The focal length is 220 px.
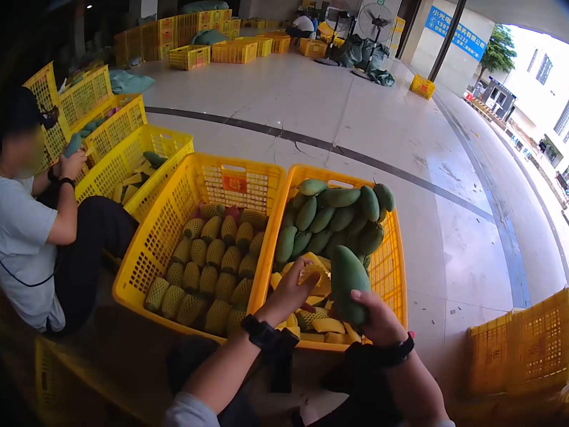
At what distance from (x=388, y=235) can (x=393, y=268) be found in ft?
0.444

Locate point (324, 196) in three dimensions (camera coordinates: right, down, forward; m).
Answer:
(0.139, -0.059, 0.763)

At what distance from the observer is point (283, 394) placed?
0.543 metres

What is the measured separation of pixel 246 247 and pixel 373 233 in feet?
1.567

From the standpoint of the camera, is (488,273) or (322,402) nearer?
(322,402)

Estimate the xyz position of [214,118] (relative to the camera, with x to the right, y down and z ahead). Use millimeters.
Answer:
(-557, -735, 1525)

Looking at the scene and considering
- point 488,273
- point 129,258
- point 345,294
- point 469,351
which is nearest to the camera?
point 345,294

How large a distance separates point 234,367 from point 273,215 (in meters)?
0.451

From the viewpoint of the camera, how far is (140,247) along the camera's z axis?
56.5cm

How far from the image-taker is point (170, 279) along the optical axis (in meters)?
0.696

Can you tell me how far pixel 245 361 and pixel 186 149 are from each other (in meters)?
0.833

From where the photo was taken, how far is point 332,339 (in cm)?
60.2

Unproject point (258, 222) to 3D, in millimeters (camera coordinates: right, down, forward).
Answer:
(-114, 36, 933)

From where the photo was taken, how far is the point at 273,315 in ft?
0.954

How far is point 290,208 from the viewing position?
2.684ft

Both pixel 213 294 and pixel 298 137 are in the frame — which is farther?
pixel 298 137

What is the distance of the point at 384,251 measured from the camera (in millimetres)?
713

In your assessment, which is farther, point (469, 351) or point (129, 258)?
point (469, 351)

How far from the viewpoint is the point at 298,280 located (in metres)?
0.347

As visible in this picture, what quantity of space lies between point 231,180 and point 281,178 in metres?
0.233

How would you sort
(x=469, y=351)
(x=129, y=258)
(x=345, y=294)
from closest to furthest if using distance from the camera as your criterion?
1. (x=345, y=294)
2. (x=129, y=258)
3. (x=469, y=351)

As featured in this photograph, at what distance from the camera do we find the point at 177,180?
73.5 centimetres

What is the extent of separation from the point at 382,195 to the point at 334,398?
2.399 feet
